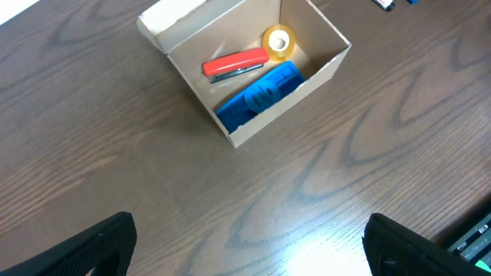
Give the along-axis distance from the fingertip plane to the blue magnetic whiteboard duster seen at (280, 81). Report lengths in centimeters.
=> 31 centimeters
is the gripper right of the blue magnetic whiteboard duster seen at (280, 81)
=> no
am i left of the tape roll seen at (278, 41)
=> yes
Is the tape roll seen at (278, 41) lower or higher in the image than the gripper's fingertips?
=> higher
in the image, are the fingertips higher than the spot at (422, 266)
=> yes
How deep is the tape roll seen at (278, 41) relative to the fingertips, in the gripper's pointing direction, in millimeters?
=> 359 millimeters
